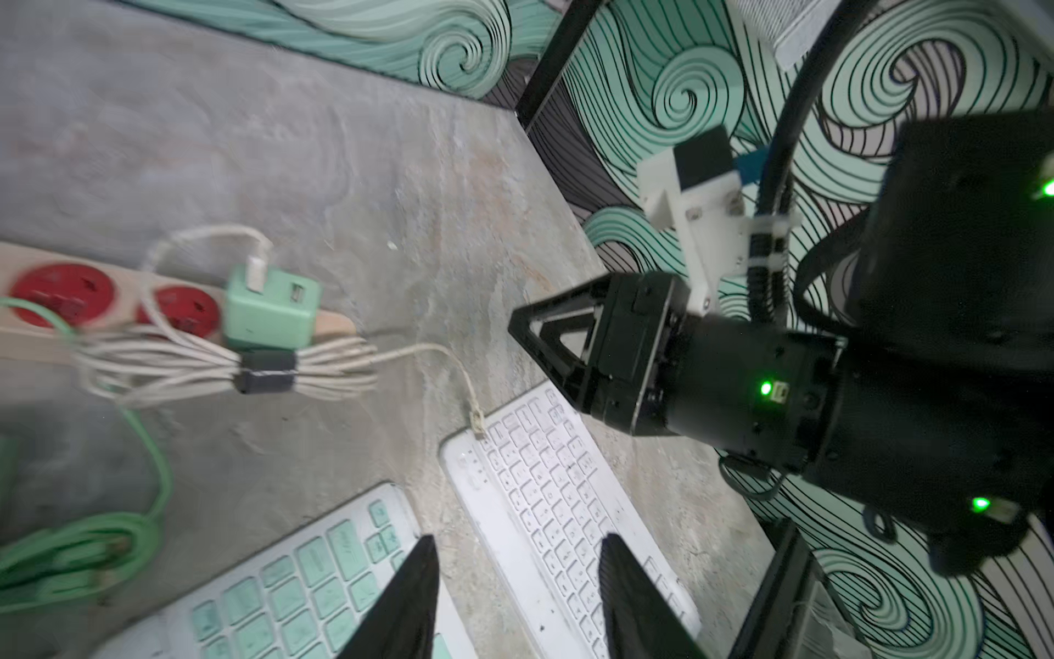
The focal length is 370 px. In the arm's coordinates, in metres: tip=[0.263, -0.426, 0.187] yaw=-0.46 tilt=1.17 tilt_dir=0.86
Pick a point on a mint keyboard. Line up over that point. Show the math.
Mint keyboard: pixel (287, 607)
Where the gripper would land: (363, 591)
Gap right in the picture ≈ -0.037 m
Gap up in the picture ≈ -0.008 m
Picture right, in the arm's axes = (cos(yaw), sin(yaw)) = (cos(-0.46), sin(-0.46)) = (0.896, -0.444)
Picture up, in the arm's axes = (-sin(yaw), cos(yaw)) = (0.444, 0.896)
Move = gap right * picture right + gap up * picture up = -0.037 * (0.896, -0.444) + (-0.008) * (0.444, 0.896) = (-0.037, 0.009) m
New position = tip + move = (0.263, -0.426) + (-0.037, 0.009) = (0.226, -0.417) m
Length of the move = sqrt((-0.037)^2 + 0.009^2) = 0.038 m
Lined up to begin with (within 0.02 m)? 0.038 >= 0.02, so no
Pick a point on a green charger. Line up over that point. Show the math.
Green charger: pixel (268, 319)
Where the gripper would land: (363, 591)
Gap right in the picture ≈ -0.089 m
Gap up in the picture ≈ 0.105 m
Picture right, in the arm's axes = (cos(yaw), sin(yaw)) = (cos(-0.46), sin(-0.46)) = (0.896, -0.444)
Picture up, in the arm's axes = (-sin(yaw), cos(yaw)) = (0.444, 0.896)
Move = gap right * picture right + gap up * picture up = -0.089 * (0.896, -0.444) + 0.105 * (0.444, 0.896) = (-0.033, 0.134) m
New position = tip + move = (0.263, -0.426) + (-0.033, 0.134) = (0.230, -0.292) m
Length of the move = sqrt((-0.033)^2 + 0.134^2) = 0.138 m
Lined up to begin with (within 0.02 m)? 0.138 >= 0.02, so no
